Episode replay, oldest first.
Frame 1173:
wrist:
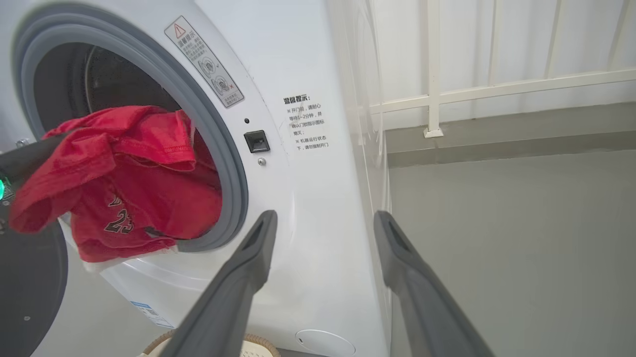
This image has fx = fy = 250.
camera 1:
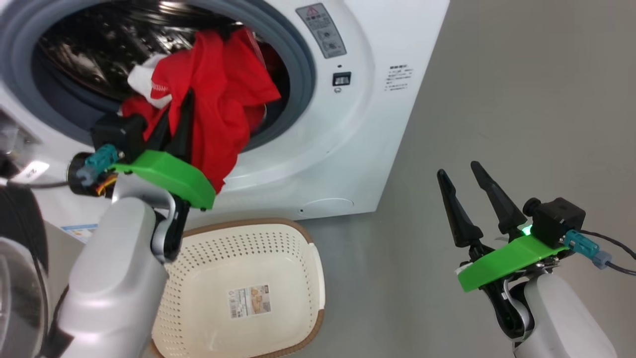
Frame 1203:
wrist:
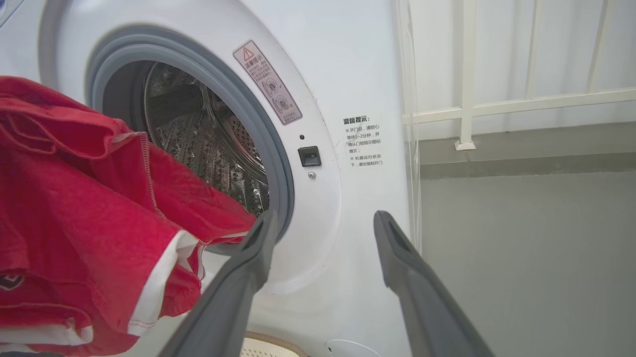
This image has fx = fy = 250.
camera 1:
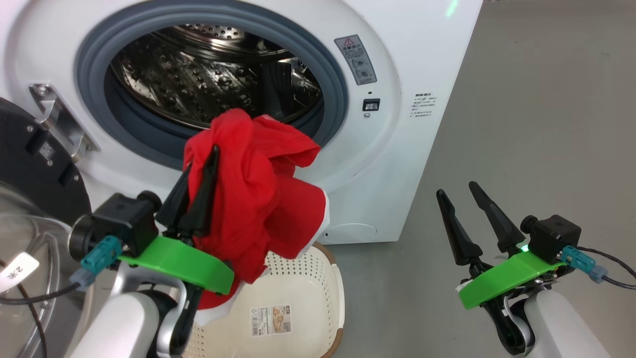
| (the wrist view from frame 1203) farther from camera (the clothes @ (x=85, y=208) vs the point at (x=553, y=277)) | point at (x=553, y=277) |
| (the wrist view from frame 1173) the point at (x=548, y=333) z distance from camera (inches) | 15.4 |
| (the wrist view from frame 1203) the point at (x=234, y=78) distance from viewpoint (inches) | 8.9 |
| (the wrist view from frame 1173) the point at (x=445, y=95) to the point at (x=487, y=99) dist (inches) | 7.6 |
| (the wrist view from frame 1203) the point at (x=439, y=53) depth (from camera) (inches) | 30.1 |
